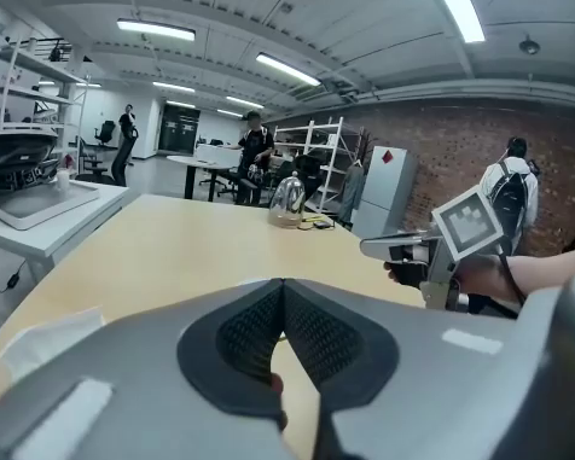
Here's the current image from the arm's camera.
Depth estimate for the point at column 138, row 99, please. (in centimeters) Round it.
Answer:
350 centimeters.
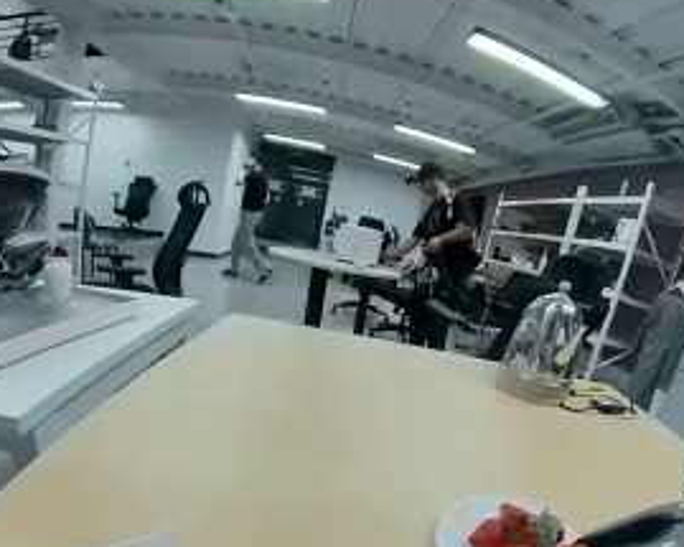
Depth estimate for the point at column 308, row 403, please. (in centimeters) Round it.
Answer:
51 centimeters.
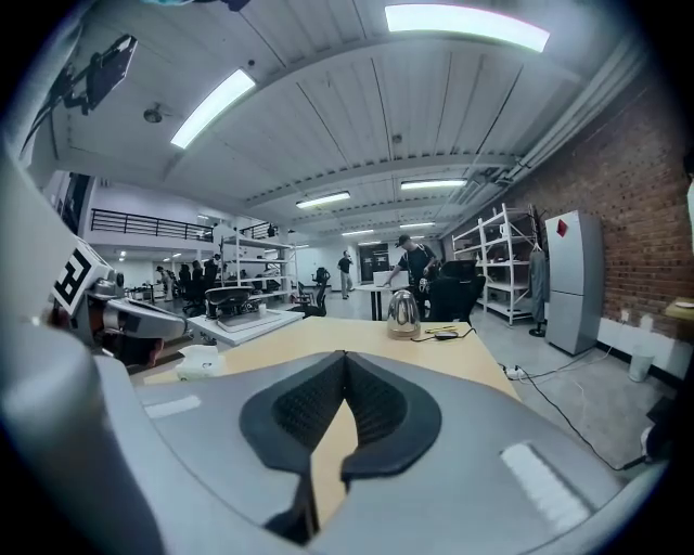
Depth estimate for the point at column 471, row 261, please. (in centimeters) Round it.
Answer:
108 centimeters.
